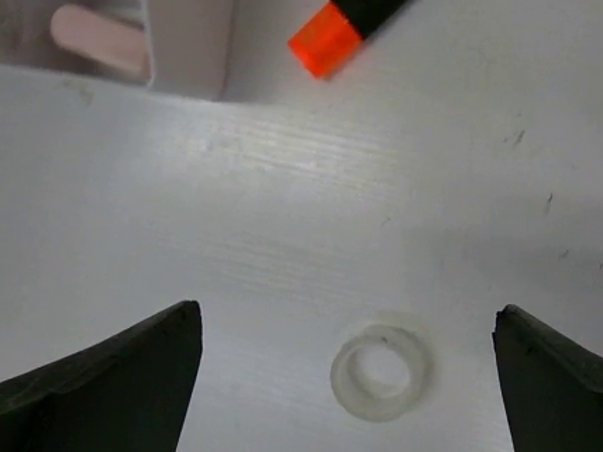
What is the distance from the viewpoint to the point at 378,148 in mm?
301

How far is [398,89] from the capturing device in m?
0.294

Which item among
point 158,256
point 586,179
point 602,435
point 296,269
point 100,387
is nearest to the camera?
point 602,435

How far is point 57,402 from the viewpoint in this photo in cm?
8.7

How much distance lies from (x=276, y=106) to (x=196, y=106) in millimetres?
49

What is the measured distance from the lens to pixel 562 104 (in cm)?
26.9

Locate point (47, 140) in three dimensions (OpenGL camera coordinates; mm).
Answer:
(-157, 53, -365)

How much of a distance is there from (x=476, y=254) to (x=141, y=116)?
0.694 ft

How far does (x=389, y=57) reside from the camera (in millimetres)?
294

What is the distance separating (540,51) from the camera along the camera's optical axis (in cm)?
27.0

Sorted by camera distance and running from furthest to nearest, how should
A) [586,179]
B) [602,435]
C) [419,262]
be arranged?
[419,262], [586,179], [602,435]

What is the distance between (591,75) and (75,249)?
31.9cm

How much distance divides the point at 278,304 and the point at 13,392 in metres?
0.241

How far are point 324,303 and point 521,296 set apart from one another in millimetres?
111

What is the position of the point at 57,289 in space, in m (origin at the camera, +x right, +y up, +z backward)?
(-0.157, -0.041, -0.377)

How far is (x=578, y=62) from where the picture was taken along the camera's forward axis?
265mm

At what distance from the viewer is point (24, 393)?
9.1 centimetres

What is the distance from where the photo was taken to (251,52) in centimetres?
31.7

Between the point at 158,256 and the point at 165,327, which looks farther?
the point at 158,256

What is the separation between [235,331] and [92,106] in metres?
0.162

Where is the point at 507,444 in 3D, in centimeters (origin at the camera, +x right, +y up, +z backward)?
(11.7, -12.4, -29.7)

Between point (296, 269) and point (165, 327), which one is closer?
point (165, 327)

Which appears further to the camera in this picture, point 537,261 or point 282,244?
point 282,244
